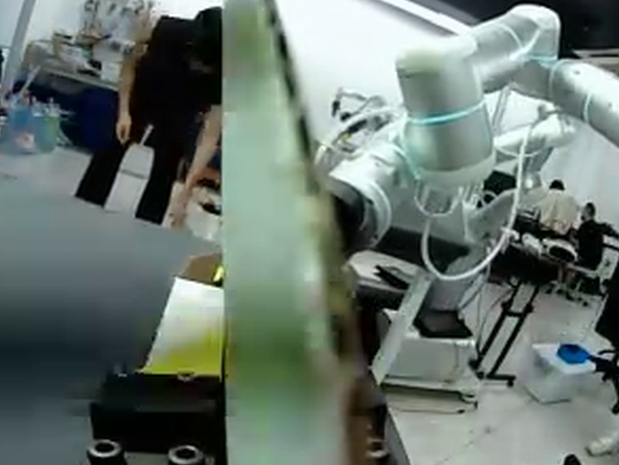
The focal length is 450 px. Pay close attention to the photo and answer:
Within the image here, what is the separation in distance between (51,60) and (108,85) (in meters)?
0.688

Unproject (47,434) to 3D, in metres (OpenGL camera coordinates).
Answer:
(-0.164, -0.142, -0.237)

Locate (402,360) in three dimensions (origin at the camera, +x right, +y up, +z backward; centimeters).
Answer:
(39.1, -53.0, -176.9)

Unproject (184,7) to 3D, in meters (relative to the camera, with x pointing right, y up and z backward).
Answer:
(-1.283, 2.383, -4.173)

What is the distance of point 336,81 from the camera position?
467.4 centimetres

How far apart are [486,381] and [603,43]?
15.000 feet

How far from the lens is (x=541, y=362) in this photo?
215.6 centimetres

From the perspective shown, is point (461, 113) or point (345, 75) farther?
point (345, 75)

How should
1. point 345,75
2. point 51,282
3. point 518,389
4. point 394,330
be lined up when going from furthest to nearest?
point 345,75 > point 518,389 > point 394,330 > point 51,282

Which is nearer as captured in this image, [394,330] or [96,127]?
[394,330]

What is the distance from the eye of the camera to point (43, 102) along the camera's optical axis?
3.418 m

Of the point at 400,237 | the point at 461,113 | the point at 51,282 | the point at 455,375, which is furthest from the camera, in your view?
the point at 455,375

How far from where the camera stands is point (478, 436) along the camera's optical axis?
1.716m

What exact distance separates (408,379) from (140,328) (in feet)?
5.341

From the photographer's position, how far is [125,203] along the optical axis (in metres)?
3.015

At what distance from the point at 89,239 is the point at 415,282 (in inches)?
48.68

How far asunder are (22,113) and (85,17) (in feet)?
5.533

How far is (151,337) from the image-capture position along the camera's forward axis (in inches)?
15.71

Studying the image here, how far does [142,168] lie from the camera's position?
3.797 m

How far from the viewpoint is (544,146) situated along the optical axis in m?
1.352

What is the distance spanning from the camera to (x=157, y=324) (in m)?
0.424

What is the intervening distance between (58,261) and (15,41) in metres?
4.329

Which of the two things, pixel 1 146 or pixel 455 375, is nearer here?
pixel 455 375
